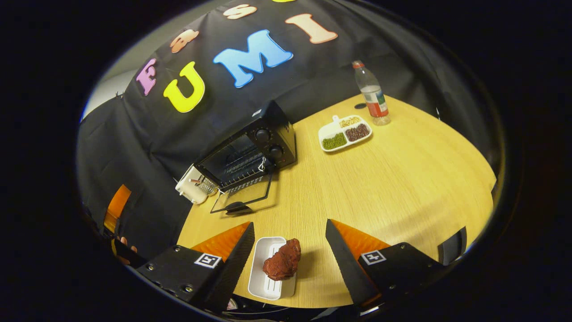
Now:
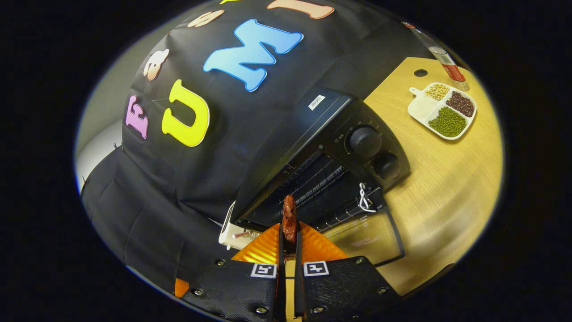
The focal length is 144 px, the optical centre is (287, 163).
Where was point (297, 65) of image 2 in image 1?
[275, 79]
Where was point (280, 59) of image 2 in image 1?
[266, 70]
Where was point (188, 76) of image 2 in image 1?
[201, 61]
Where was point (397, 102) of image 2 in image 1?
[323, 122]
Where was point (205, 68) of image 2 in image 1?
[215, 60]
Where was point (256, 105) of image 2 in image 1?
[236, 98]
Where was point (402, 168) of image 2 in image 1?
[287, 157]
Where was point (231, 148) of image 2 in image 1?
[208, 122]
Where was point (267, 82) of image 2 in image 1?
[250, 85]
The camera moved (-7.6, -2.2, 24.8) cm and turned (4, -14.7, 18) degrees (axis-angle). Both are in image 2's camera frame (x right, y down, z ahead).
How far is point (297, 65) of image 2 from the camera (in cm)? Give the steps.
Match in image 1: (275, 79)
Lens distortion: too large to triangulate
Depth by eye ≈ 39.4 cm
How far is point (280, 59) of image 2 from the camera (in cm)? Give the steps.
Match in image 1: (266, 70)
Lens distortion: too large to triangulate
Depth by eye ≈ 38.6 cm
